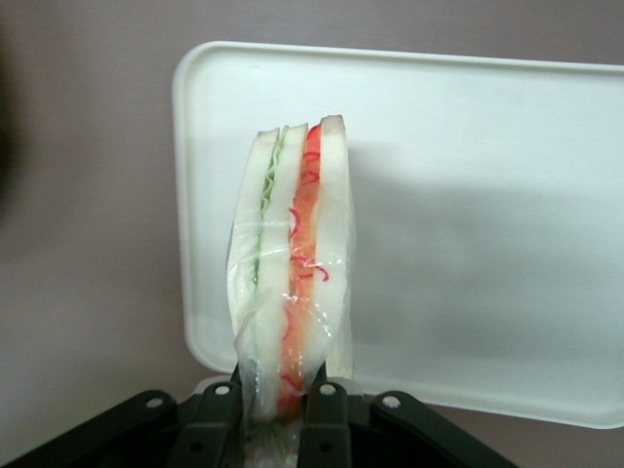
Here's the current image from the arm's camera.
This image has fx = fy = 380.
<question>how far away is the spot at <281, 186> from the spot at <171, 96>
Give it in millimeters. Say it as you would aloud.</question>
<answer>One hundred sixty-eight millimetres</answer>
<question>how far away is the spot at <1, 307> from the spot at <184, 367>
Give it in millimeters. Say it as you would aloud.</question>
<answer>One hundred eighty-nine millimetres</answer>
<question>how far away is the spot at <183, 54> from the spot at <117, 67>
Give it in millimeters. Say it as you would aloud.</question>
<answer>Fifty-three millimetres</answer>
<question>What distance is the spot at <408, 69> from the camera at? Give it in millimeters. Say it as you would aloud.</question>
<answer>Two hundred forty-five millimetres</answer>
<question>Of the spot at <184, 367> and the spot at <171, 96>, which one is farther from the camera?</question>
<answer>The spot at <184, 367></answer>
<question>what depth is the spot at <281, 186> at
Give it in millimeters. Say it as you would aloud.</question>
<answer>One hundred sixty millimetres</answer>
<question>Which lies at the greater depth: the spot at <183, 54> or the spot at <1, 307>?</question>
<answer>The spot at <1, 307></answer>
